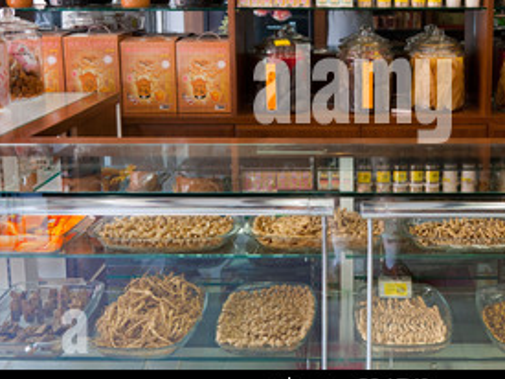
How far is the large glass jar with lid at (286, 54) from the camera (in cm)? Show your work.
Endpoints: (293, 23), (265, 107)
Real size ≈ 39.5 cm
Apparent size = √((293 − 265)² + (107 − 23)²) = 89 px
Focal length ≈ 750 px
Depth = focal length × real size ÷ apparent size = 750 × 39.5 ÷ 89 = 332.9 cm
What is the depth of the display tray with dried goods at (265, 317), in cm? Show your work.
Endpoints: (217, 317), (315, 317)
Real size ≈ 23.9 cm
Apparent size = 315 − 217 = 98 px
Depth = focal length × real size ÷ apparent size = 750 × 23.9 ÷ 98 = 182.9 cm
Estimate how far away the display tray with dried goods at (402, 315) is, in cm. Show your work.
Endpoints: (354, 318), (451, 318)
Real size ≈ 23.5 cm
Apparent size = 451 − 354 = 97 px
Depth = focal length × real size ÷ apparent size = 750 × 23.5 ÷ 97 = 181.7 cm
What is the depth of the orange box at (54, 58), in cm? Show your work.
Endpoints: (51, 32), (54, 92)
Real size ≈ 26.3 cm
Apparent size = √((54 − 51)² + (92 − 32)²) = 60 px
Depth = focal length × real size ÷ apparent size = 750 × 26.3 ÷ 60 = 328.8 cm
